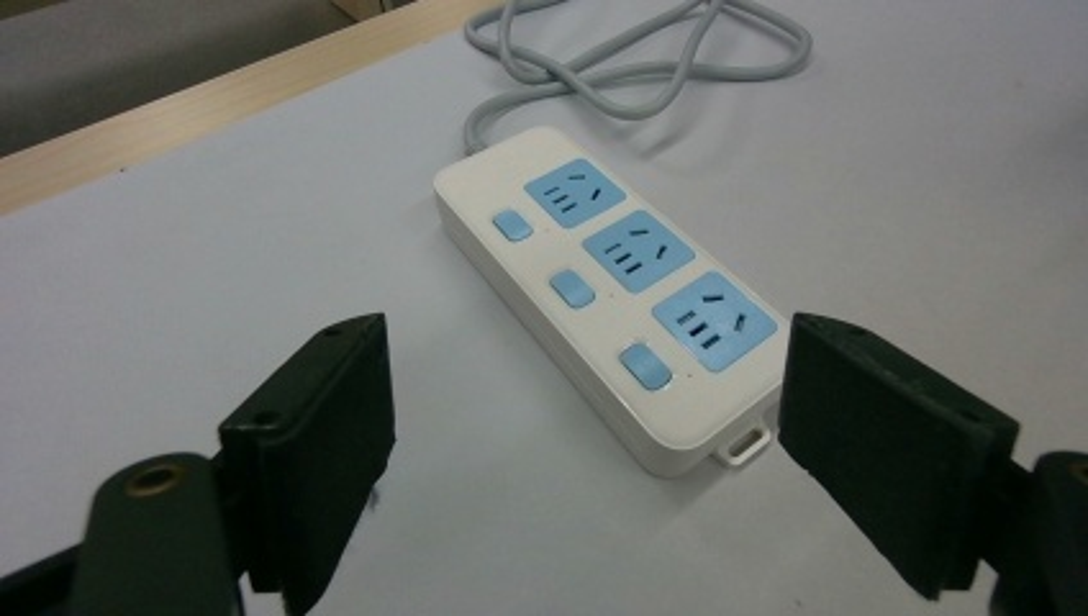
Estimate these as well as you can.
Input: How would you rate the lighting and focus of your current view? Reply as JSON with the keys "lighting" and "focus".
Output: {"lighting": "dim and fairly even", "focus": "slightly soft"}
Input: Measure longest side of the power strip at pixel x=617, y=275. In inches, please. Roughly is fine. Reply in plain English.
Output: Physically, the power strip at pixel x=617, y=275 is about 7 inches in length.
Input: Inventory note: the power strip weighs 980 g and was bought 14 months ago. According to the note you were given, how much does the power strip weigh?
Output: 980 g
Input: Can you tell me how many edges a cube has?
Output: A cube has 12 edges.
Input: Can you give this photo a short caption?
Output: Power strip between gripper jaws
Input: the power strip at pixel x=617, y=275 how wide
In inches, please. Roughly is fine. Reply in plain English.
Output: To fit around the power strip at pixel x=617, y=275, the fingers should spread 3 inches.
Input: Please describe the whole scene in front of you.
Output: A white power strip with light blue sockets and switches lies on a pale surface with a light wood edge, its grey cable loosely coiled behind it. My two dark gripper jaws reach in from the left and right in the foreground.
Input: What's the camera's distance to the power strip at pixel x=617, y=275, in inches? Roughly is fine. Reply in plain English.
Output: From the viewpoint of this photo, the power strip at pixel x=617, y=275 is 9 inches away.
